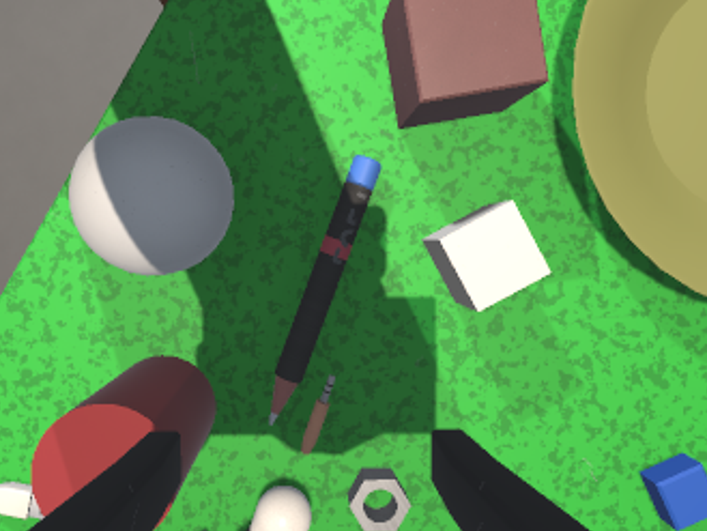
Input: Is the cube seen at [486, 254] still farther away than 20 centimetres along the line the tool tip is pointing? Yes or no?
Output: No
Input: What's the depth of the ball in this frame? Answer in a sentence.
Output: The distance between the lens and the ball is 19.3 centimetres.
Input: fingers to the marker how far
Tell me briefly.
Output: The marker sits 12.5 centimetres from the gripper's fingertips.
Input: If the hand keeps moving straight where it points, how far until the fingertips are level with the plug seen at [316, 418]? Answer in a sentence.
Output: The approach depth from the fingertips to the plug seen at [316, 418] is about 12.8 centimetres.
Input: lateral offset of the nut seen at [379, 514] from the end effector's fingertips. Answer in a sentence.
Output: Taken left-right from the claw, the nut seen at [379, 514] is located 3.7 centimetres to the right.
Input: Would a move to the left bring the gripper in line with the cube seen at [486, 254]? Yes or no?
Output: No
